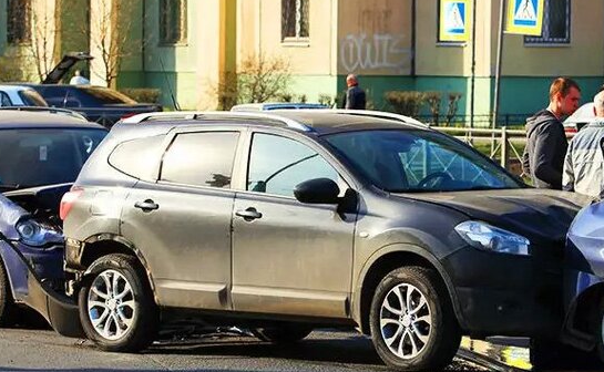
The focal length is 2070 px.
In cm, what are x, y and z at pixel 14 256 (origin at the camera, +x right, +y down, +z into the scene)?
(-227, 56, 1660)

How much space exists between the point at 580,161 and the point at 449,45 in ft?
122

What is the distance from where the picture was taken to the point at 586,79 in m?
52.8

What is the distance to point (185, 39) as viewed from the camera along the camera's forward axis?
62838 millimetres

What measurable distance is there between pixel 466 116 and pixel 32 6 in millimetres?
19095

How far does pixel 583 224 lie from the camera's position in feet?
45.0

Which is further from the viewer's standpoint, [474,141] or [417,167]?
[474,141]

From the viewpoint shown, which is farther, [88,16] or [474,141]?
[88,16]

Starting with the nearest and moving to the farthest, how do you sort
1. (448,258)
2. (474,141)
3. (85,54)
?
(448,258), (474,141), (85,54)

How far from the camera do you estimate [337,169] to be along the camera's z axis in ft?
46.6

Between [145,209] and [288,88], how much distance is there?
39.8 meters

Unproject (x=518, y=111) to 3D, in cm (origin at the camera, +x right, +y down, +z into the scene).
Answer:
(544, -189, 5202)

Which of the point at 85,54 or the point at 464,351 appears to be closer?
the point at 464,351

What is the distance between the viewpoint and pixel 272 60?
55018mm

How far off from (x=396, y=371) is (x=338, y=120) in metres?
2.14

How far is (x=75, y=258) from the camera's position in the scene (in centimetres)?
1559

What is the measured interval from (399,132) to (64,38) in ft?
162

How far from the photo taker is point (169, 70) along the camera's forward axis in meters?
63.1

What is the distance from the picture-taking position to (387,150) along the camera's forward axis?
14558 mm

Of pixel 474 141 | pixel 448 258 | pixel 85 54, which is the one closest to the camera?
pixel 448 258

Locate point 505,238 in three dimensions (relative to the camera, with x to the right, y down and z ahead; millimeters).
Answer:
(1334, 344, 13503)

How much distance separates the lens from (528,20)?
30178mm

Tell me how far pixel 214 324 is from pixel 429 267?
2265mm
